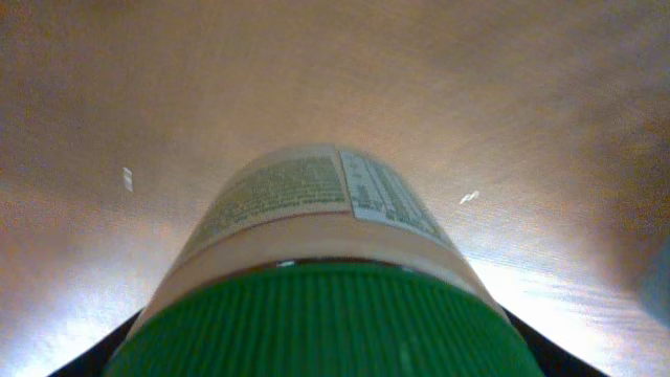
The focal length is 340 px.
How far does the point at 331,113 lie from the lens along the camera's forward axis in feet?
0.766

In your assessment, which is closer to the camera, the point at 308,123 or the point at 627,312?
the point at 308,123

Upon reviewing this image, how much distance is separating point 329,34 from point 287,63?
0.109 ft

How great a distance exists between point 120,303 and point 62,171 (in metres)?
0.101

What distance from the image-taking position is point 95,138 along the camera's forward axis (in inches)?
8.69

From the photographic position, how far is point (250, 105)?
0.743ft

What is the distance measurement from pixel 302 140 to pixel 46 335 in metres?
0.237

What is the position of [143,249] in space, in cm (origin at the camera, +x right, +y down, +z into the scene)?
(-13.7, 4.3, 24.1)

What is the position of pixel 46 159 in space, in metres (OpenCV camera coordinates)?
(-0.190, -0.019, 0.220)

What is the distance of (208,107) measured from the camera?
0.224 meters

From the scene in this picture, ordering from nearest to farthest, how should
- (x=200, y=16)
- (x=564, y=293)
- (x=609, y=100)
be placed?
(x=200, y=16) < (x=609, y=100) < (x=564, y=293)

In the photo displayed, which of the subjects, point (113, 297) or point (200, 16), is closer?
point (200, 16)

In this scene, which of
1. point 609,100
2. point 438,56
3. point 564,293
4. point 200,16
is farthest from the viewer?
point 564,293

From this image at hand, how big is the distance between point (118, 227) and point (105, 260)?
2.7 centimetres

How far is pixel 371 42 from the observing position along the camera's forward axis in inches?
8.88

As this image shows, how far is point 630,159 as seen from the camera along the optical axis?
268 mm

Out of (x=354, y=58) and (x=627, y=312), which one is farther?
(x=627, y=312)

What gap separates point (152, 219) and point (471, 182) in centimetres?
23.3

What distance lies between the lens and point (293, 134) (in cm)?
23.4

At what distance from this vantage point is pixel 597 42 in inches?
9.55

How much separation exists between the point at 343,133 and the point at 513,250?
0.169m

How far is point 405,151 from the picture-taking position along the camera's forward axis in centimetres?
24.6

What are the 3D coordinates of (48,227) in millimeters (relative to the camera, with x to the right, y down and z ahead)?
(-197, 26, 230)
